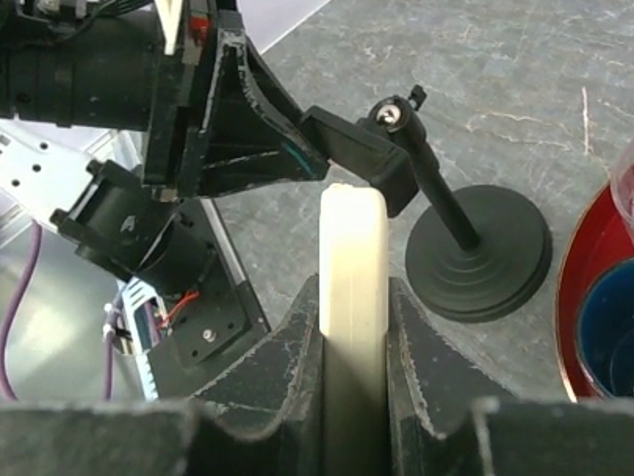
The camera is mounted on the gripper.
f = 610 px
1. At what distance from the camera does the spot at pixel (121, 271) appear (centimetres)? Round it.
52 centimetres
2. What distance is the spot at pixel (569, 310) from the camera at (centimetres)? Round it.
39 centimetres
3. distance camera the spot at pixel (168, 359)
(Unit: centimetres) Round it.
57 centimetres
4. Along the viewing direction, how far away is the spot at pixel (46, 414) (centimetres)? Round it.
4 centimetres
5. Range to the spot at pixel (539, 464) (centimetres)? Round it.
3 centimetres
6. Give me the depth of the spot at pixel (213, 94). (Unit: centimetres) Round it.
27 centimetres
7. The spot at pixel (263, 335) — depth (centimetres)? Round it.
53 centimetres
